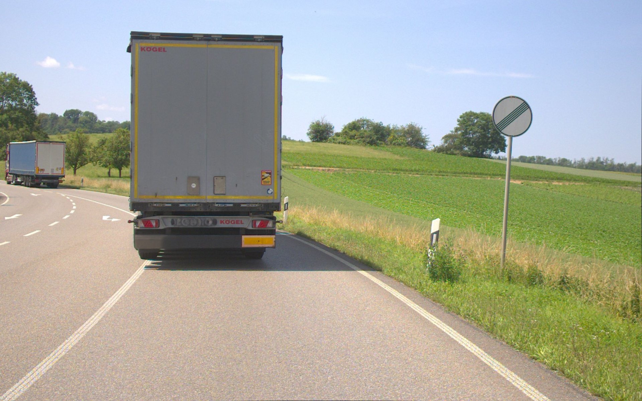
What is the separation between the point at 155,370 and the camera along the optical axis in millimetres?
9266

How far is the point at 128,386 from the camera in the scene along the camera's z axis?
8.49 meters

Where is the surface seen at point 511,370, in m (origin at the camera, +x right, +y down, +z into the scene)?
(1.59, 1.42, 9.44)

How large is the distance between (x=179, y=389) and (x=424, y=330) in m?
4.05

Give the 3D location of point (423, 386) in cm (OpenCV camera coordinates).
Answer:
(79, 143, 865)

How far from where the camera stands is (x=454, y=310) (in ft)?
45.1

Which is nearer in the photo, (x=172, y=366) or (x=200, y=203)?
(x=172, y=366)

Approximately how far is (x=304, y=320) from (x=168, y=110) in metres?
7.03

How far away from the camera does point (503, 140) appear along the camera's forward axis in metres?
16.7

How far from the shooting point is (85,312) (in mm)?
13187

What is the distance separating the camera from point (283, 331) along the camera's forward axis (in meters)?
11.7

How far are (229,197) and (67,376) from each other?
10087mm

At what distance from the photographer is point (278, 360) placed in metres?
9.77

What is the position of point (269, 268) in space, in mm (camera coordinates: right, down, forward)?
(-855, 1236, 19809)

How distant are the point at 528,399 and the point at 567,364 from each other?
130 cm

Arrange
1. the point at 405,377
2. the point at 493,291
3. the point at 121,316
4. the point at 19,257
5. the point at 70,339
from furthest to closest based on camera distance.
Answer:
the point at 19,257
the point at 493,291
the point at 121,316
the point at 70,339
the point at 405,377

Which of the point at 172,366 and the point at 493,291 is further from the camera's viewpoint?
the point at 493,291

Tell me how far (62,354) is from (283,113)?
900 centimetres

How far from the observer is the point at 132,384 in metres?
8.74

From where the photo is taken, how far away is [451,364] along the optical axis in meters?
9.70

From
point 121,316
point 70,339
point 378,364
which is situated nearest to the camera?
point 378,364

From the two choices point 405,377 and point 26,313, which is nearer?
point 405,377

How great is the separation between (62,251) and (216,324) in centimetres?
1259
